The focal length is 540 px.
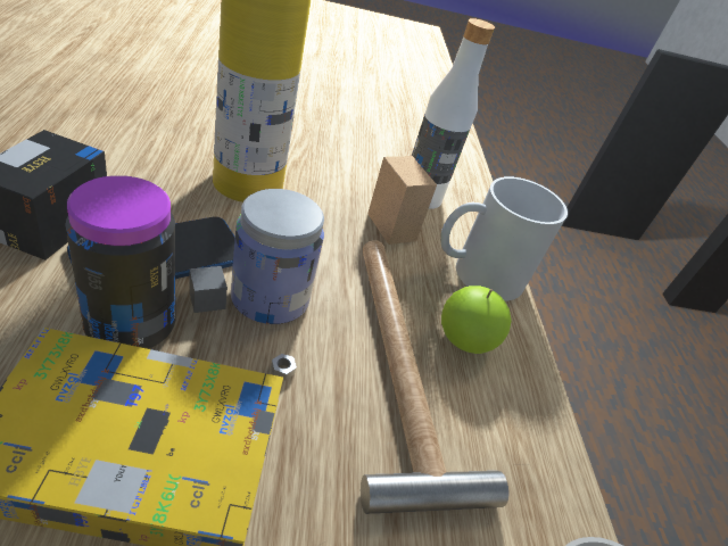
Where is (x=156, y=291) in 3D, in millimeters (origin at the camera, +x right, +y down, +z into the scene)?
(-163, 15, 423)

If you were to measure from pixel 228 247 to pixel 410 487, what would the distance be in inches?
12.20

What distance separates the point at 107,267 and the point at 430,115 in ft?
1.39

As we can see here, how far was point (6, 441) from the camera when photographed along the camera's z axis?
34.9 cm

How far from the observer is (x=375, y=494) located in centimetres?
38.8

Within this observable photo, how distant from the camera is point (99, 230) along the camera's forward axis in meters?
0.37

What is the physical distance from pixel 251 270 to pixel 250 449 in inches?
6.14

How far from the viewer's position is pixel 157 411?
38.9cm

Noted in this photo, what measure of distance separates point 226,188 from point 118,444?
0.35m

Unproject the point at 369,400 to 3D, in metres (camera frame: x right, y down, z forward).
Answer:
(0.004, 0.113, 0.477)

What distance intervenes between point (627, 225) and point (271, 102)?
2141 millimetres

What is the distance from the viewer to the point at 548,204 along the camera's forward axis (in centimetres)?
60.8

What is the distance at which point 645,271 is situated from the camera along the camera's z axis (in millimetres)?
2217

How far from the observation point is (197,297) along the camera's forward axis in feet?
1.62

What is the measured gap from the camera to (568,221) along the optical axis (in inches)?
91.08

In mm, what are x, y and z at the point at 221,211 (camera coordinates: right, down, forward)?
(-166, -72, 628)

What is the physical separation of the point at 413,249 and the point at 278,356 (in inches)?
9.68

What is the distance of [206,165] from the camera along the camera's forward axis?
69.0 cm
